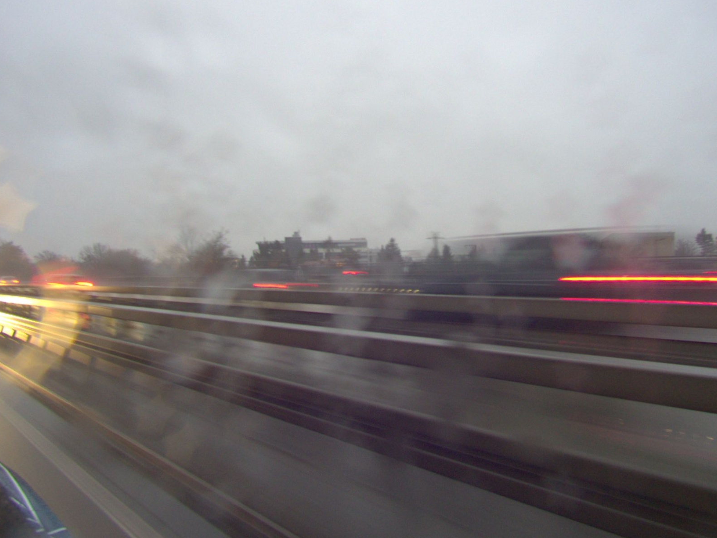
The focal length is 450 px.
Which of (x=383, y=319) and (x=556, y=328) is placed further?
(x=383, y=319)

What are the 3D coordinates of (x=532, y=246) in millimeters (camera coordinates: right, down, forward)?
(2299, -295, 5849)

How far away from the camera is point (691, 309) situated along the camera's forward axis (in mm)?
2845

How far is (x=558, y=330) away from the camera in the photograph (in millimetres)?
3849

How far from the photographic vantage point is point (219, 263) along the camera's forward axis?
7219cm

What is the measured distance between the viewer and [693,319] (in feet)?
9.34

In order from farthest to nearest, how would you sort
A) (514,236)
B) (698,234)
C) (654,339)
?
(514,236), (698,234), (654,339)

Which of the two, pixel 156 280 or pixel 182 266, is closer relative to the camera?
pixel 156 280

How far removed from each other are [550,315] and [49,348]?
9.23m

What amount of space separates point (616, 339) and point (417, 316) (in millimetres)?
1757

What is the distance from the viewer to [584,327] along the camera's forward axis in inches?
139

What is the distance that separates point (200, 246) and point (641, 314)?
72.2 m

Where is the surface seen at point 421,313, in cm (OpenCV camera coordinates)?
(62, 42, 442)

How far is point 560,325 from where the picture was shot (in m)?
3.76

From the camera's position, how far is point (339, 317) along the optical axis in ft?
18.5

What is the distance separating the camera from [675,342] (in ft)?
10.7

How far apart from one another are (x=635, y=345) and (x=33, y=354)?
373 inches

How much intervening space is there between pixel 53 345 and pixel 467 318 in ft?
28.5

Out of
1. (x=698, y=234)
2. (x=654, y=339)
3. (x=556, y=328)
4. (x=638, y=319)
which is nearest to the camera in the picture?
(x=638, y=319)

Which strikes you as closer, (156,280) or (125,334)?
(125,334)

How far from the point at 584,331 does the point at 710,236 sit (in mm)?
2290

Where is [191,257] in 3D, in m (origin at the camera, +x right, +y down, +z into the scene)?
(-26.99, -1.72, 74.30)

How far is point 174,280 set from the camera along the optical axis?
39455 millimetres
